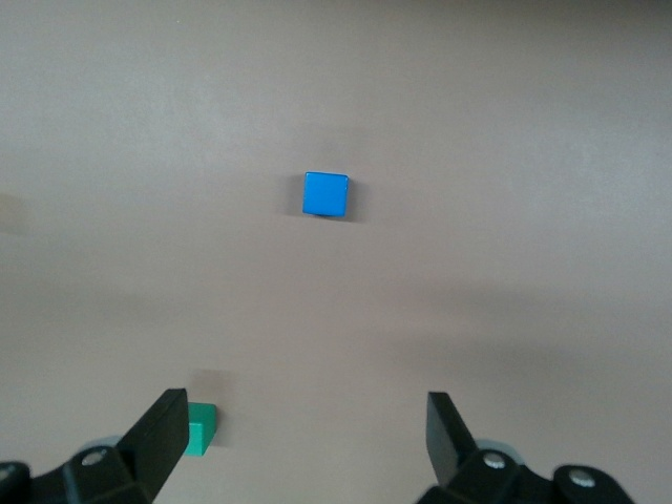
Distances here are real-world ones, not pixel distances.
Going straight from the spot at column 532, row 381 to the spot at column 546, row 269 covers 16 cm.
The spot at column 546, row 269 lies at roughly 54 cm from the camera.
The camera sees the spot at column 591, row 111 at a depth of 50 cm.
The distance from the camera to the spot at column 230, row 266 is 55 cm.
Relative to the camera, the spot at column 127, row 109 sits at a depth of 52 cm.
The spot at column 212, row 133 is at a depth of 52 cm.
